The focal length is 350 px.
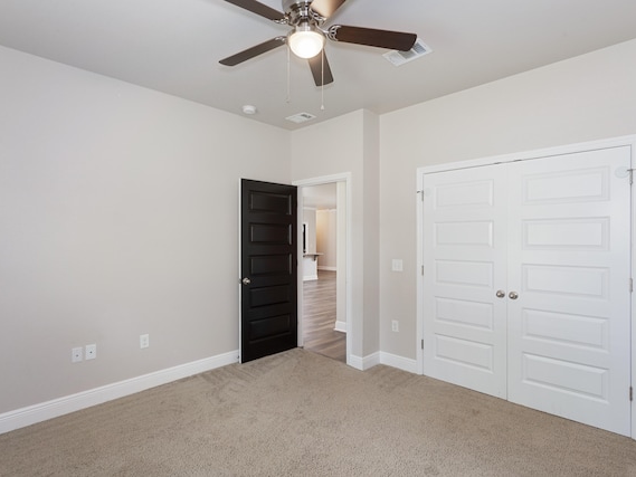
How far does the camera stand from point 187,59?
2.79 m

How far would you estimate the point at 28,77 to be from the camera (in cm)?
271

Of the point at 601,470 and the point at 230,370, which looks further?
the point at 230,370

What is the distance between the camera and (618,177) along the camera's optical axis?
2.55m

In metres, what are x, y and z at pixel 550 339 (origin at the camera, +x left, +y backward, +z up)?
(-1.90, -2.86, -0.82)

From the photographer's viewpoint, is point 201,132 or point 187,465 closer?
point 187,465

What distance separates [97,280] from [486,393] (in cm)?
361

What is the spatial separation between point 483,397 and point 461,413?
1.47ft

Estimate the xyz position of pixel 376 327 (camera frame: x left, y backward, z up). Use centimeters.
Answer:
(-66, -400, -102)

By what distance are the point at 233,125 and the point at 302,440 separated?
3.25 meters

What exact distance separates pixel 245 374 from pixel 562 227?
3212 millimetres

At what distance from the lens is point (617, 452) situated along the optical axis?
7.61 ft

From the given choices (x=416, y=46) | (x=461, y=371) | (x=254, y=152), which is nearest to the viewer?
(x=416, y=46)

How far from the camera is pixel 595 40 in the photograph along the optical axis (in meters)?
2.49

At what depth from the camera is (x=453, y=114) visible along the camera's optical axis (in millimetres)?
3433

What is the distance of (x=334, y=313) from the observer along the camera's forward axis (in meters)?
6.61

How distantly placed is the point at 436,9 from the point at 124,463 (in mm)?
3453

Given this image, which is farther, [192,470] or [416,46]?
[416,46]

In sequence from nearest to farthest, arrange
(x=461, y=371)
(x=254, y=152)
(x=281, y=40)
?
(x=281, y=40), (x=461, y=371), (x=254, y=152)

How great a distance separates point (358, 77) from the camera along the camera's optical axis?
307 cm

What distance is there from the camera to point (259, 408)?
2.92 m

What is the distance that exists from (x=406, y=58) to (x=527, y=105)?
3.78 feet

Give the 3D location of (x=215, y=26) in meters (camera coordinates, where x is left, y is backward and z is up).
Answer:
(0.69, -2.34, 1.42)
